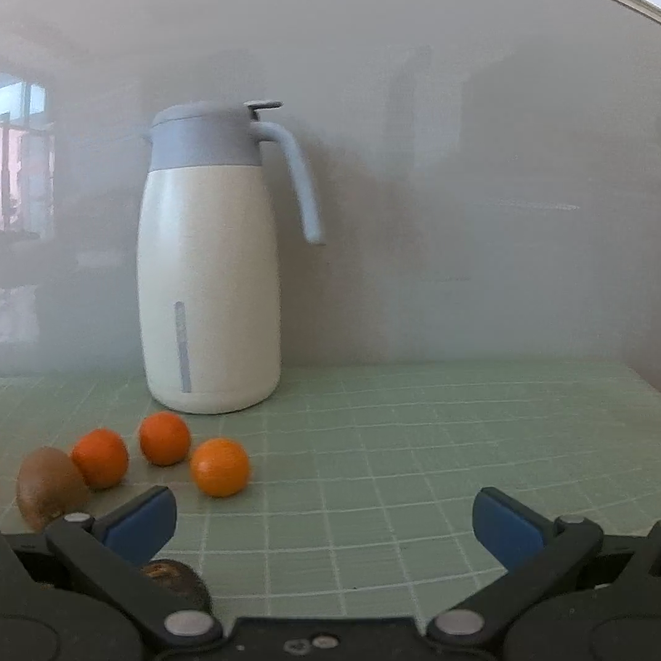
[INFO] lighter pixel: not in view
[INFO] oranges (x, y): 220,467
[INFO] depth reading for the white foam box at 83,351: can't see any white foam box
